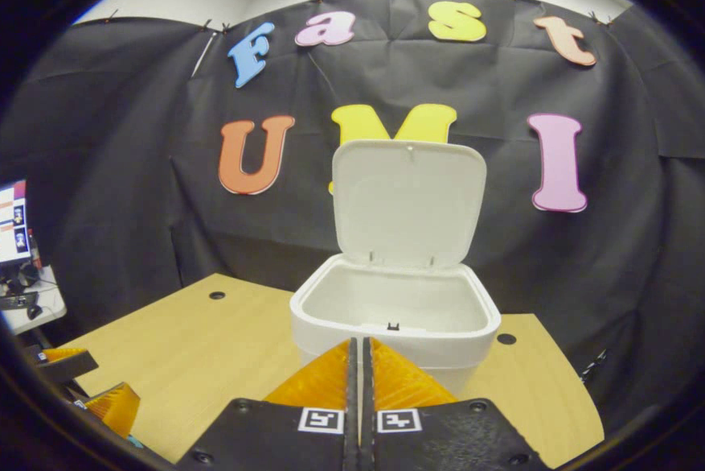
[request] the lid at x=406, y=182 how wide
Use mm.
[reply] 205 millimeters
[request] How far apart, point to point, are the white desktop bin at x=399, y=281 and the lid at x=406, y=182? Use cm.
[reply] 16.1 centimeters
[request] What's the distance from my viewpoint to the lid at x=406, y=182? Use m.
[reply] 0.338 meters
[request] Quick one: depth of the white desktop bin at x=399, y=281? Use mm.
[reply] 367 millimeters
